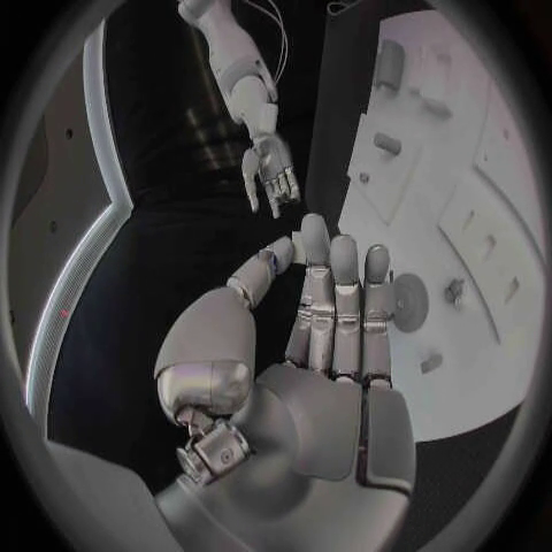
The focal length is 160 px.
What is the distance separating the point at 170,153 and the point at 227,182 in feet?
1.754

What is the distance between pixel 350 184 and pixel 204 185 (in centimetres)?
130.5

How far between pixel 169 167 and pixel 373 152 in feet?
4.853

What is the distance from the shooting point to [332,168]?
384mm

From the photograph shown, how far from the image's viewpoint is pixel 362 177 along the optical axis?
0.724ft

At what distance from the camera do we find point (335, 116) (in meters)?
0.328

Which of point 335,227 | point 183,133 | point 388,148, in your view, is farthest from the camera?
point 183,133

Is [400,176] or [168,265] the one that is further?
[168,265]

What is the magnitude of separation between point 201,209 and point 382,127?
1.350 m

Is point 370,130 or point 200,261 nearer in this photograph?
point 370,130

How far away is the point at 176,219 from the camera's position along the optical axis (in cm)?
113.3

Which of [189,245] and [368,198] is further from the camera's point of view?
[189,245]

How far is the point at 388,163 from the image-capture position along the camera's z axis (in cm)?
16.8

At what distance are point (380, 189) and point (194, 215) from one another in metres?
1.322

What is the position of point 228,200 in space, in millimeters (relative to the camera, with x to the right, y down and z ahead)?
(-437, -531, 1288)

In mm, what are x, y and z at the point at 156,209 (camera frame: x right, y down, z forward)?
(-1159, -505, 1187)

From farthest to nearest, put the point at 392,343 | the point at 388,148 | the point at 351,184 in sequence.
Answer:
the point at 351,184
the point at 392,343
the point at 388,148

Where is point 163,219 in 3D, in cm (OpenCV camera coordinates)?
(-99.7, -39.6, 112.3)

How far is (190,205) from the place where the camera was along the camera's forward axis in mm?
1238

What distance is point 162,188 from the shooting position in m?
1.137

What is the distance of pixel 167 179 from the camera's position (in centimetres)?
109.4

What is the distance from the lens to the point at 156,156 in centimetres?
93.2

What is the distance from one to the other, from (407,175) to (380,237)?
9.4cm
